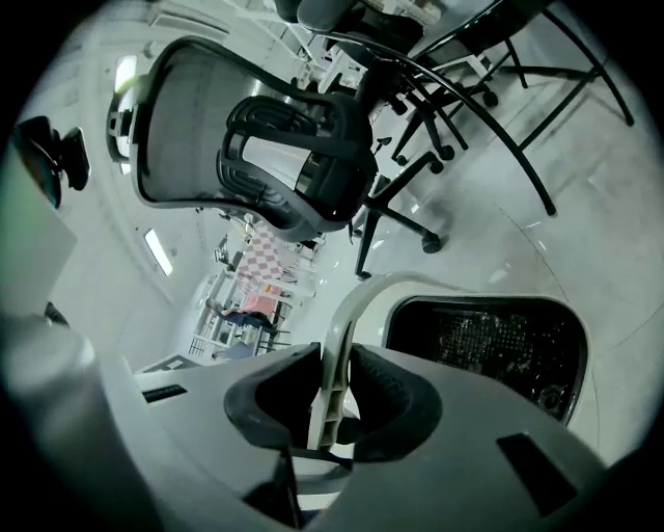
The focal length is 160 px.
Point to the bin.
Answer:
(488,338)

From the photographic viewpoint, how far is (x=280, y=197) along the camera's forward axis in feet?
1.504

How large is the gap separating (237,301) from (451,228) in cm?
450.4

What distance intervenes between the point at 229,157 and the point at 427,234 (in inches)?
22.97

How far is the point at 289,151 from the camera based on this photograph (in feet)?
1.031

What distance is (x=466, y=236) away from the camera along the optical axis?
1.265 feet

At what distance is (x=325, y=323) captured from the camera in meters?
1.138

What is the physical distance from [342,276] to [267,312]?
2.100 metres

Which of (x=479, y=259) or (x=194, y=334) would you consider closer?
(x=479, y=259)

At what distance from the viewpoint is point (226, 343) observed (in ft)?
9.556

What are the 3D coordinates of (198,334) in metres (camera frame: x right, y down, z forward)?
(-3.239, 1.602, 2.855)

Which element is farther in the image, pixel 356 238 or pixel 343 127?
pixel 356 238

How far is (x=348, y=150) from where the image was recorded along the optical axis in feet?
1.052

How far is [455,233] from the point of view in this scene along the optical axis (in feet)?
1.383

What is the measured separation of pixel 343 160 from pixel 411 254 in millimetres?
428

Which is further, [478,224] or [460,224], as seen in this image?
[460,224]

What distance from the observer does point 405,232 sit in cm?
65.6

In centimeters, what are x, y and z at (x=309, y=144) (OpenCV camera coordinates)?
(-5.9, -28.5, 31.1)
